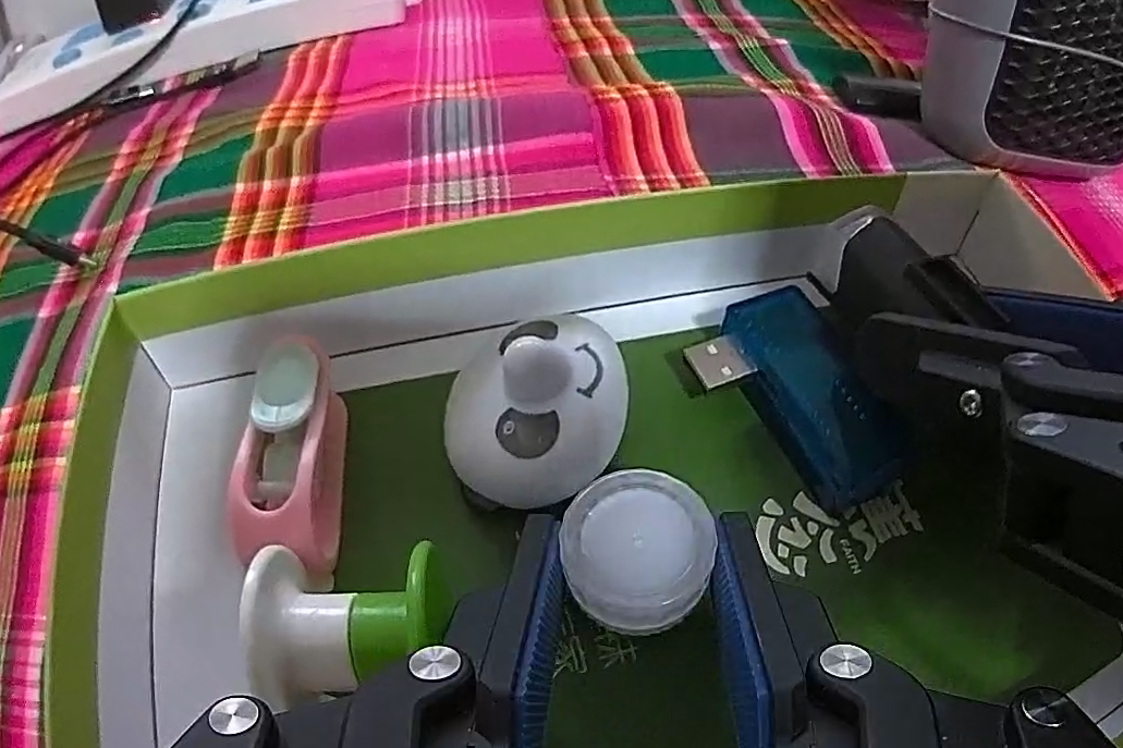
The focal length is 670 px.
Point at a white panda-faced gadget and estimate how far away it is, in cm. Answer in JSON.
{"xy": [535, 409], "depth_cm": 12.5}
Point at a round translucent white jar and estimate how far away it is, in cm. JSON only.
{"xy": [635, 548], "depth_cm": 11.1}
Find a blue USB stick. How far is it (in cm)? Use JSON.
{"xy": [806, 394], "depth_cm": 14.0}
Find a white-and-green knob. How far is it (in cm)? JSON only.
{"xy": [338, 618], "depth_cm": 9.3}
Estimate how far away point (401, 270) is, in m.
0.141
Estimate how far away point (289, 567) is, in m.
0.098
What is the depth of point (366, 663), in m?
0.090
